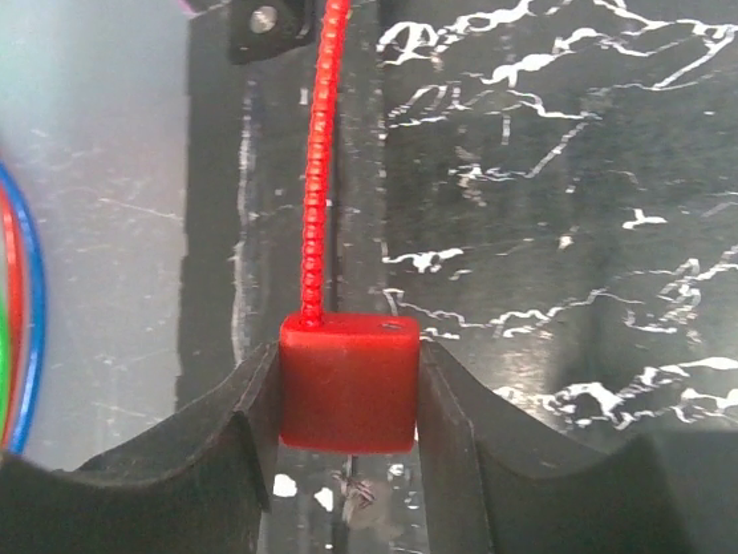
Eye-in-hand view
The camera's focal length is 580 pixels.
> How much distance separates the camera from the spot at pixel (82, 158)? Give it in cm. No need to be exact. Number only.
47
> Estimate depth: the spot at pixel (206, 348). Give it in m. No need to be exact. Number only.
0.37
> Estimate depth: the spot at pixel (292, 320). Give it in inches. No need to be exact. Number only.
6
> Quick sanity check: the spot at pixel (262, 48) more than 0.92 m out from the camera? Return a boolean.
False
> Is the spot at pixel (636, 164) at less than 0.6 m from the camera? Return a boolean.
True
